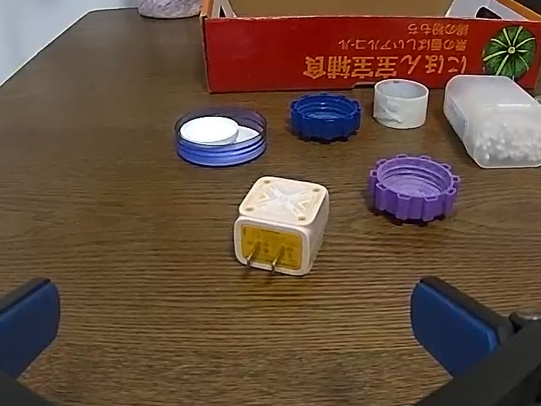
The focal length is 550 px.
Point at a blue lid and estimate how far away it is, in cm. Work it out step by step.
Location: (323, 117)
Edge pixels: (290, 118), (360, 118)
Apparent span = 360 - 290 = 70 px
True span ≈ 5.3 cm
Depth = focal length · true span / apparent span = 550 · 5.3 / 70 = 41.6 cm
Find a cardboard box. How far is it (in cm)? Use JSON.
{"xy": [335, 31], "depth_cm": 47.9}
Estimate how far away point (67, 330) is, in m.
0.25
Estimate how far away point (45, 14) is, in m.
0.91
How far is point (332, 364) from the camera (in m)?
0.23
